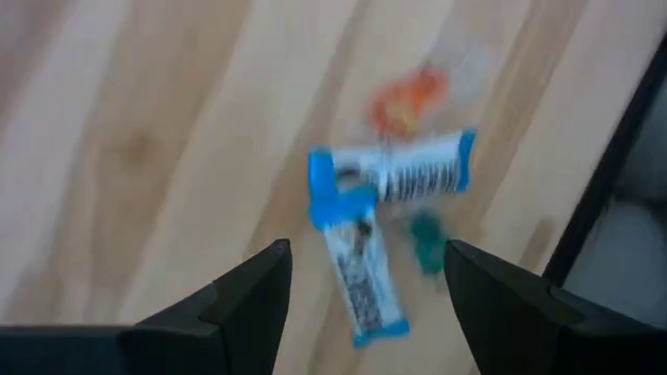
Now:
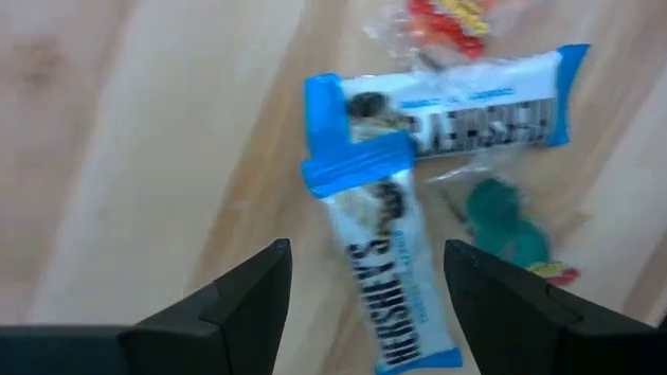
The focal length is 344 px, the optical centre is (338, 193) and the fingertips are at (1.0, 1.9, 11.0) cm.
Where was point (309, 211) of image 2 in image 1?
[310, 235]
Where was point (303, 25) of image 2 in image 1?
[306, 122]
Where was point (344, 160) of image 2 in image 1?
[334, 204]
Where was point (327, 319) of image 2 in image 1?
[322, 306]
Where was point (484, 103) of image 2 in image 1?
[416, 166]
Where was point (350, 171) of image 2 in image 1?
[338, 210]
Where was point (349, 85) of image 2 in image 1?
[336, 156]
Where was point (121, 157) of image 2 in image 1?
[187, 203]
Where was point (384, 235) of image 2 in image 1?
[359, 250]
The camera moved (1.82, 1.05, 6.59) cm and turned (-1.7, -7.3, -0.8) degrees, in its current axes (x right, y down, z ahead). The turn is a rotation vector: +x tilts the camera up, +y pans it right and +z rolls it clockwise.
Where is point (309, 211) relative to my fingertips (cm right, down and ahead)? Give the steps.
In image 1: (310, 235)
Lens distortion: small
Without the rotation = (310, 235) rotated by (1.7, 7.3, 0.8) degrees = (353, 224)
Shift in x = 353 - 309 = 44 px
Pixels from centre = 353 - 338 = 15 px
Depth = (focal length · move right - pixels from centre · move ahead) / shift = (344 · 1.82 - 15 · 6.59) / 44 = (626.08 - 98.85) / 44 = 527.23 / 44 = 12.0 cm
Right of the camera = (x - centre x) · depth / focal length = (309 - 338) · 12.0 / 344 = -1.0 cm
Down from the camera = (y - centre y) · depth / focal length = (211 - 193) · 12.0 / 344 = 0.6 cm
Offset = (right, down, depth) - fingertips = (-1.0, 0.6, 12.0) - (1.0, 1.9, 11.0) = (-2.0, -1.3, 1.0) cm
Between the fingers? maybe
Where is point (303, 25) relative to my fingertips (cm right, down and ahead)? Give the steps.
In image 1: (306, 122)
Lens distortion: small
Without the rotation = (306, 122) rotated by (1.7, 7.3, 0.8) degrees = (351, 111)
Shift in y = 111 - 25 = 86 px
Pixels from centre = 111 - 193 = -82 px
Depth = (focal length · move down - pixels from centre · move ahead) / shift = (344 · 1.05 - (-82) · 6.59) / 86 = (361.2 - (-540.38)) / 86 = 901.58 / 86 = 10.5 cm
Right of the camera = (x - centre x) · depth / focal length = (303 - 338) · 10.5 / 344 = -1.1 cm
Down from the camera = (y - centre y) · depth / focal length = (25 - 193) · 10.5 / 344 = -5.1 cm
Offset = (right, down, depth) - fingertips = (-1.1, -5.1, 10.5) - (1.0, 1.9, 11.0) = (-2.1, -7.0, -0.5) cm
Between the fingers? no
